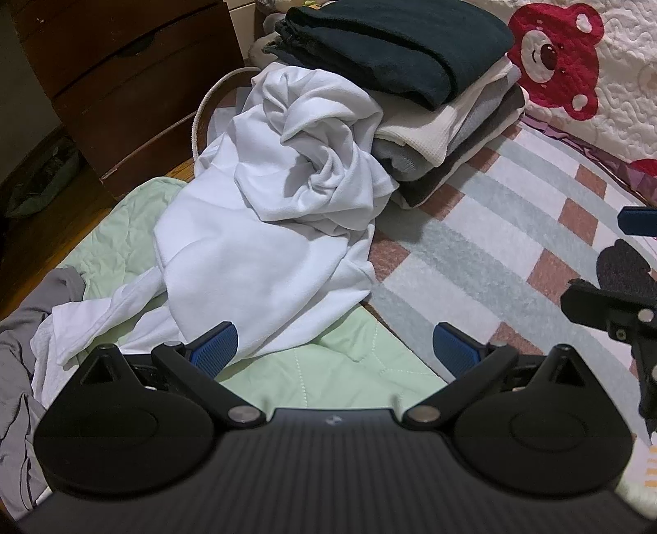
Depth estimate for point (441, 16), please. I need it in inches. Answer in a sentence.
Point (441, 16) sits 10.9 in from the camera.

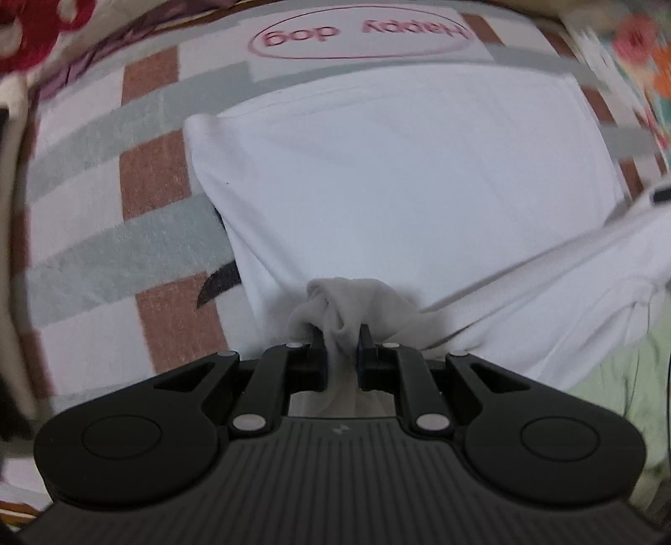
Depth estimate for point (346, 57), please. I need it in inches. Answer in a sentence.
Point (346, 57) sits 10.2 in from the camera.

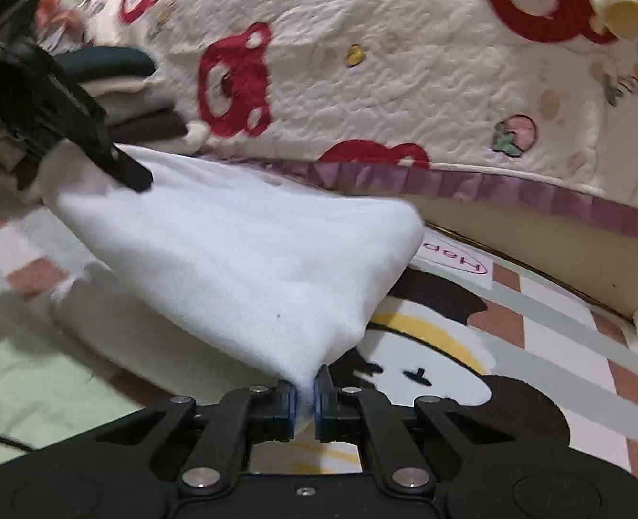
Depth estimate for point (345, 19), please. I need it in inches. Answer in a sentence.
Point (345, 19) sits 18.5 in from the camera.

